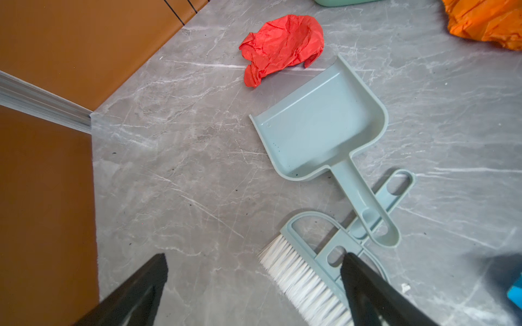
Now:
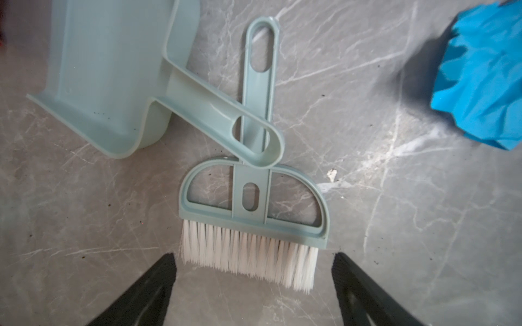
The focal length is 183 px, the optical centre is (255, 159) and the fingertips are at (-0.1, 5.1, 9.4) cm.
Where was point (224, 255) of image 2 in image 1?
[290, 280]
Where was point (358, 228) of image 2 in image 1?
out of view
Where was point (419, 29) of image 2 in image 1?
[513, 243]
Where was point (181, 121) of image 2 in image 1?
[321, 182]
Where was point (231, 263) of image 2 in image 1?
[290, 289]
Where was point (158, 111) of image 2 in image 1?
[323, 172]
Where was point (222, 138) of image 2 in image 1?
[357, 212]
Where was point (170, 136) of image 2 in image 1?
[306, 184]
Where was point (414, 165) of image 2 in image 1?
out of view
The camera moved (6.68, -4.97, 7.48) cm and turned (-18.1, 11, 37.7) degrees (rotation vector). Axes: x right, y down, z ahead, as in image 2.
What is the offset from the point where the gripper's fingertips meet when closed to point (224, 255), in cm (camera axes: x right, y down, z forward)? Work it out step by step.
Match in image 1: (290, 280)
Lens distortion: small
Corrected for the turn = (290, 280) rotated by (18.1, -11, -37.7) degrees = (294, 182)
Parallax in y = 182 - 255 = -73 px
Pixels from centre = 182 - 159 = 23 px
Depth = (focal length * move down - pixels from centre * move ahead) / parallax = (183 * (-4.97) - 23 * 7.48) / (-73) = (-909.51 - 172.04) / (-73) = -1081.55 / (-73) = 14.8 cm
Right of the camera ~ -2.4 cm
Down from the camera ~ 7.2 cm
Offset = (right, down, depth) - fingertips = (-2.4, 7.2, 14.8) - (-0.1, 5.1, 9.4) = (-2.3, 2.1, 5.4) cm
Between the fingers? no
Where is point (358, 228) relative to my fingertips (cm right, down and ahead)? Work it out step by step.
Match in image 1: out of view, so can't triangulate
Estimated depth ~ 12.4 cm
Right of the camera ~ 7.1 cm
Down from the camera ~ 4.4 cm
Offset = (right, down, depth) - fingertips = (7.1, 4.4, 12.4) - (-0.1, 5.1, 9.4) = (7.2, -0.7, 3.0) cm
Between the fingers? no
